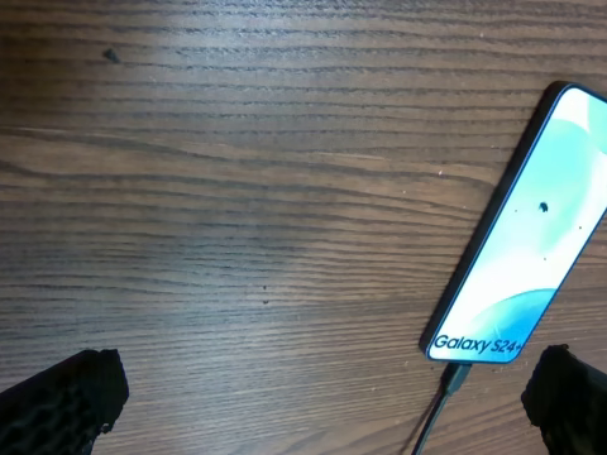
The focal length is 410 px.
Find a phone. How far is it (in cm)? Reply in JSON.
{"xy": [584, 138], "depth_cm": 19.7}
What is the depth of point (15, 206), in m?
0.136
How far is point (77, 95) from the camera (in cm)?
12.8
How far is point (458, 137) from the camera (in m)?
0.183
